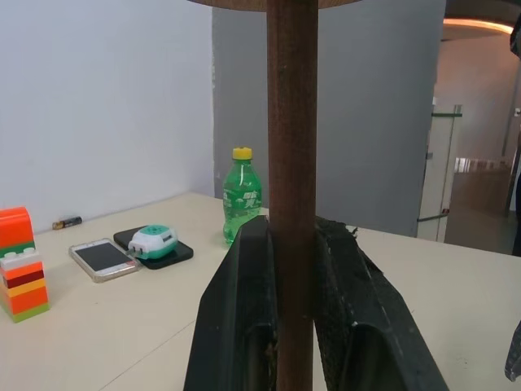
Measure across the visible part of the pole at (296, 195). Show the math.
Physical span ≈ 1.1 cm
Endpoints: (269, 195), (314, 195)
Apparent span = 314 − 269 = 45 px
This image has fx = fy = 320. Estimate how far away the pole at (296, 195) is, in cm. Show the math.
Depth = focal length × physical span / apparent span = 320 × 1.1 / 45 = 7.8 cm
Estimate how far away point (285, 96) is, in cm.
7.7
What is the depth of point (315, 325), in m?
0.083
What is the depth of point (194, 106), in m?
0.812
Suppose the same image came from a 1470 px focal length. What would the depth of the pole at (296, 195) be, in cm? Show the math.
Depth = focal length × physical span / apparent span = 1470 × 1.1 / 45 = 35.9 cm
